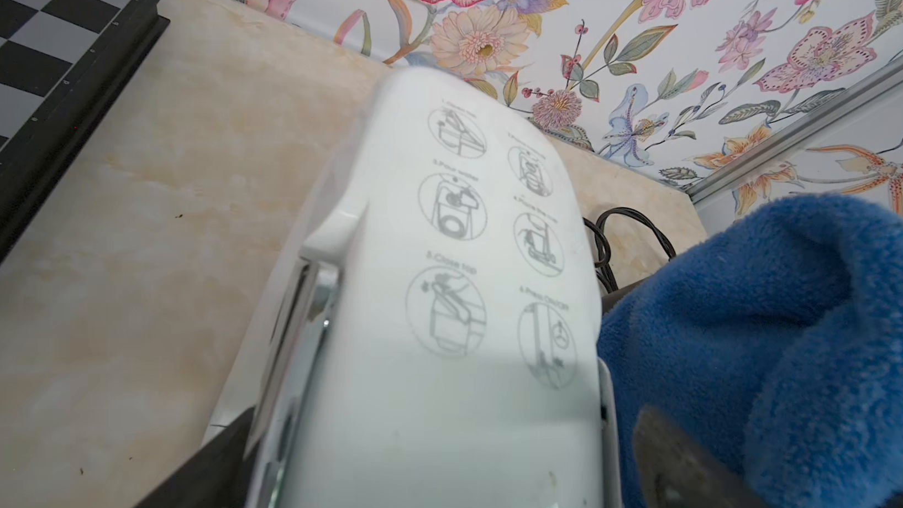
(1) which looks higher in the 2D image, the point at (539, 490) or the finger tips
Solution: the finger tips
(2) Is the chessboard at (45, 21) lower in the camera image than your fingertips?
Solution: no
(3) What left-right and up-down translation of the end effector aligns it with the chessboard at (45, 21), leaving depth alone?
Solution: 29.9 cm left, then 8.7 cm up
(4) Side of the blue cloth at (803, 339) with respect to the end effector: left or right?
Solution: right
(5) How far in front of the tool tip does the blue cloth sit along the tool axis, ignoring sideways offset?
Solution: about 1.3 cm
